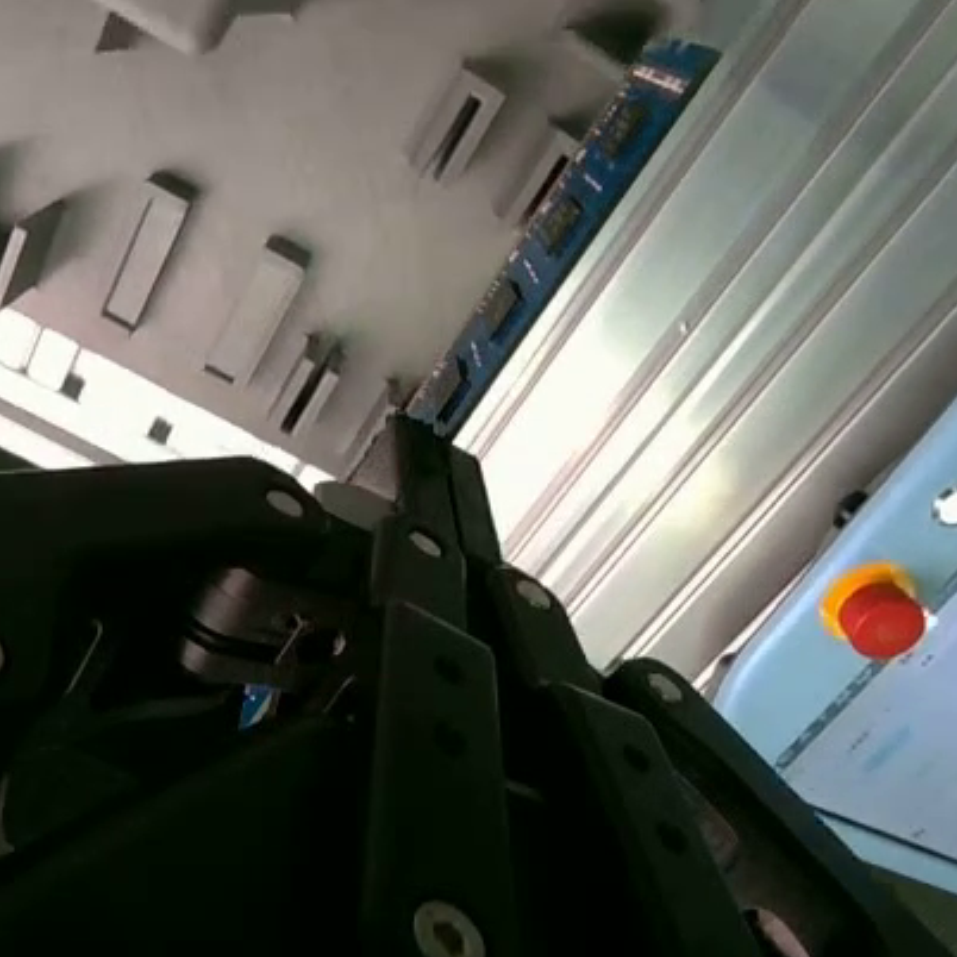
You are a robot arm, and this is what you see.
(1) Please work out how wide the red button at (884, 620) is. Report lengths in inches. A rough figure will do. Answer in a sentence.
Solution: Side to side, the width of the red button at (884, 620) is about 1 inch.
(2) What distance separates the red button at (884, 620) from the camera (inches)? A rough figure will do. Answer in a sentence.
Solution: Measured from the camera, the red button at (884, 620) is 14 inches away.
